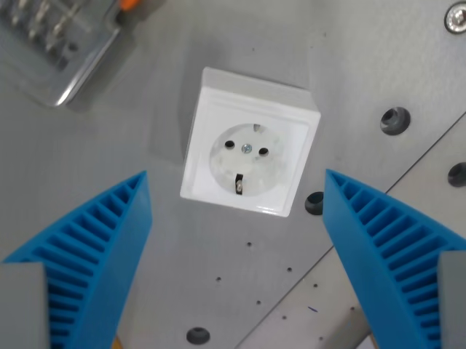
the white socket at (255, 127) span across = 6 cm
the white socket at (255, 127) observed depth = 22 cm
